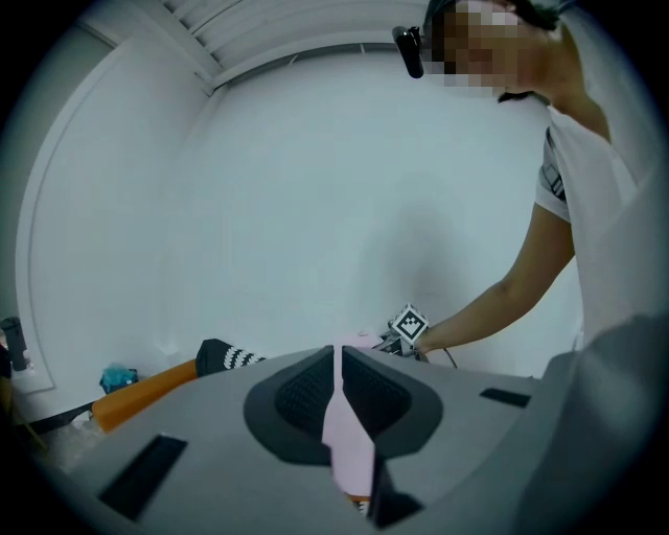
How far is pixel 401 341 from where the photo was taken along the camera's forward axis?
1.060 feet

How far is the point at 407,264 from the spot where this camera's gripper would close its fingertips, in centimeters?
52.8

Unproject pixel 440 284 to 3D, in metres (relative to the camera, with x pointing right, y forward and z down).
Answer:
(0.408, 0.539, 0.071)

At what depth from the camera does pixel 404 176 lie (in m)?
0.573

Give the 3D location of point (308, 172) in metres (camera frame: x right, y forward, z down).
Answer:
(-0.114, 0.641, -0.419)

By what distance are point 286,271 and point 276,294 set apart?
0.365 feet

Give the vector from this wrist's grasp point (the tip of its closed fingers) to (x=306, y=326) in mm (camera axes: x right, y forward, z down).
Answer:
(-123, 514, 196)

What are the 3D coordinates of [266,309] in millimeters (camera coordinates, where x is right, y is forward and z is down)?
(-303, 654, 193)

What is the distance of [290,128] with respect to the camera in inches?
26.35

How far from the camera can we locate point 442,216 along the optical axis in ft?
1.785

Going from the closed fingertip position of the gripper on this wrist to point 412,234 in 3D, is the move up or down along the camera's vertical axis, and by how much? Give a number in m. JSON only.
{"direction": "up", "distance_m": 0.176}

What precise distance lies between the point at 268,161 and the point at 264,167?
0.039m

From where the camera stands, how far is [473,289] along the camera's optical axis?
51.3cm

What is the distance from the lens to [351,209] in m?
0.605

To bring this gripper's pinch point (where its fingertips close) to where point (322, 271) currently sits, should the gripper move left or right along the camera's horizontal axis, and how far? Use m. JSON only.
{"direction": "left", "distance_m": 0.055}

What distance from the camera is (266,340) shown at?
2.114 ft

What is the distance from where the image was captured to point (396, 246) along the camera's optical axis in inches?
22.52

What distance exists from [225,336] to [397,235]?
0.953m

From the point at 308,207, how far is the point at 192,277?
2.584 feet

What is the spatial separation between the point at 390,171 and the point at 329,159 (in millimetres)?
272

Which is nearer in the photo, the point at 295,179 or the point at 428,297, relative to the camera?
the point at 428,297

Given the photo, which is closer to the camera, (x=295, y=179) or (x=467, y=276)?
(x=467, y=276)

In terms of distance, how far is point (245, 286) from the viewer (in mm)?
674

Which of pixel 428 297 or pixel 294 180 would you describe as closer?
pixel 428 297

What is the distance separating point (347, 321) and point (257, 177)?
0.799m
